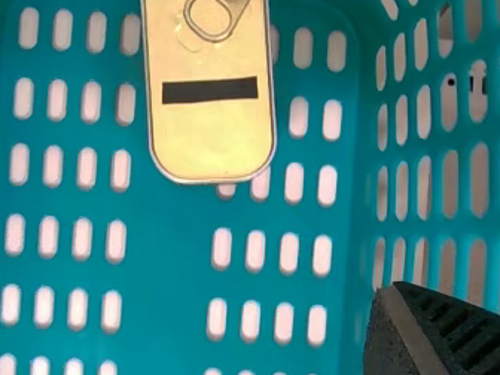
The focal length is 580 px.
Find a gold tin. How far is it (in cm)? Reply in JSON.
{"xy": [204, 3], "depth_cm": 26.0}
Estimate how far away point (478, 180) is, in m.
0.211
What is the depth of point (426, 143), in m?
0.246
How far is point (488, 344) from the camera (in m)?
0.095
